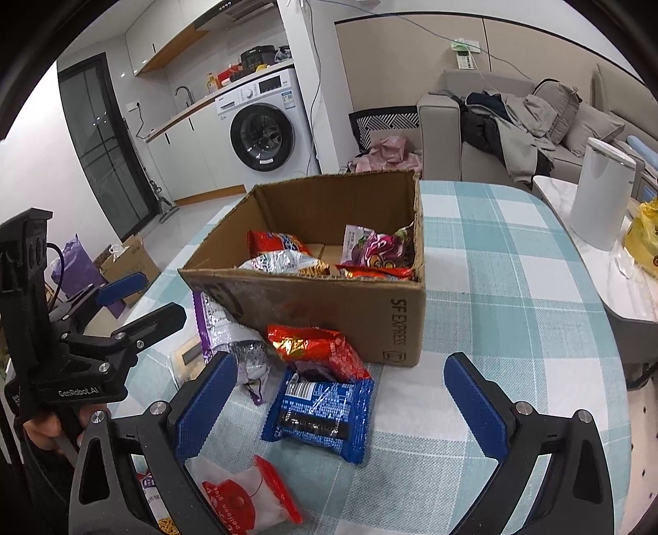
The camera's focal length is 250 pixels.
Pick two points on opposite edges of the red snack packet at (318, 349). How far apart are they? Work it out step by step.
True span ≈ 7.8 cm
Edges: (267, 331), (363, 365)
Apparent span = √((363 - 267)² + (365 - 331)²) = 102 px
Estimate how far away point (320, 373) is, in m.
0.179
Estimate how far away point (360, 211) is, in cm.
27.7
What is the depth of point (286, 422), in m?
0.159
